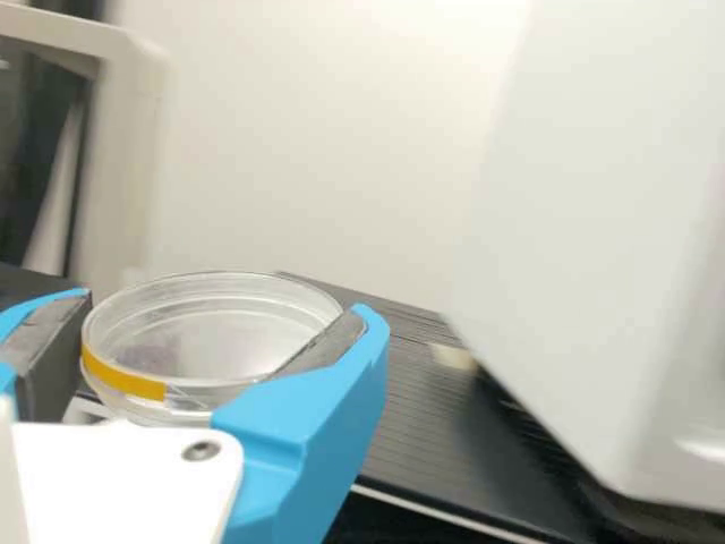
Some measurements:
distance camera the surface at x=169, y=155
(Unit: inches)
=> Estimated at 41.4 in.
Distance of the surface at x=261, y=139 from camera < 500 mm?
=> no
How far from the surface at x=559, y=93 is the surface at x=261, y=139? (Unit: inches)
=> Around 28.4 in, point to point.
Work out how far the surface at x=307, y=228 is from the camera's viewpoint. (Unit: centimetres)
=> It's about 105.4 cm away.
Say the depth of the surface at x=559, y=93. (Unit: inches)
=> Looks like 16.6 in.
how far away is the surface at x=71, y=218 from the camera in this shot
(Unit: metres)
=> 1.108 m from the camera.
